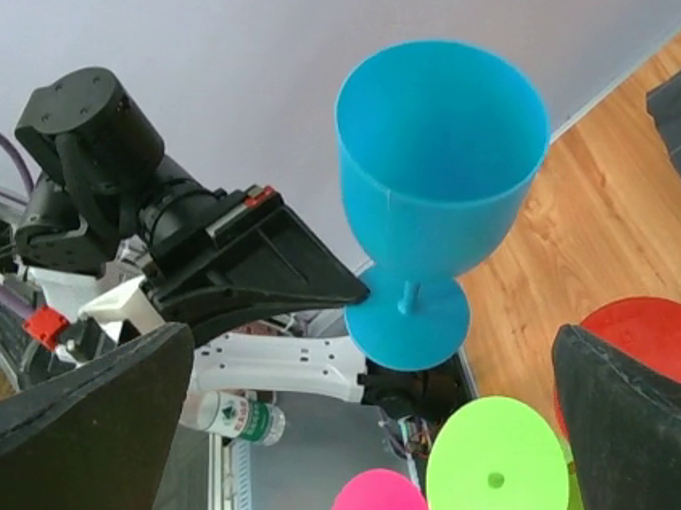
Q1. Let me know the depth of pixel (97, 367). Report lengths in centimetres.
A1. 11.6 centimetres.

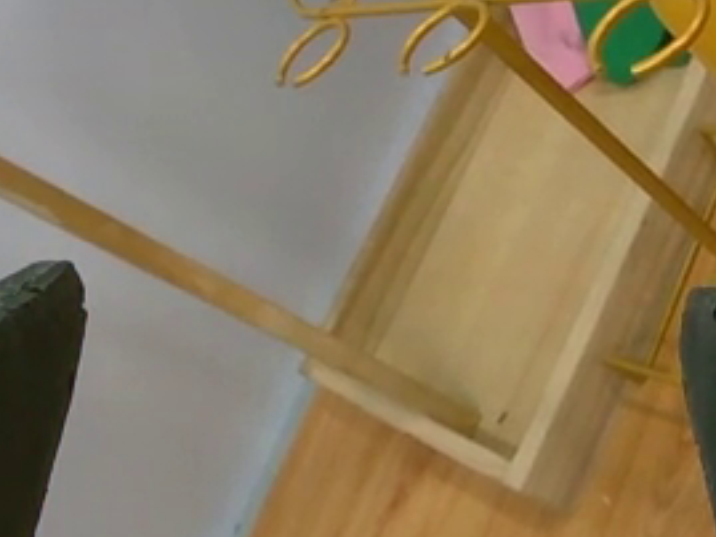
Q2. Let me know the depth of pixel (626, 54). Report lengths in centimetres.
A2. 70.1 centimetres.

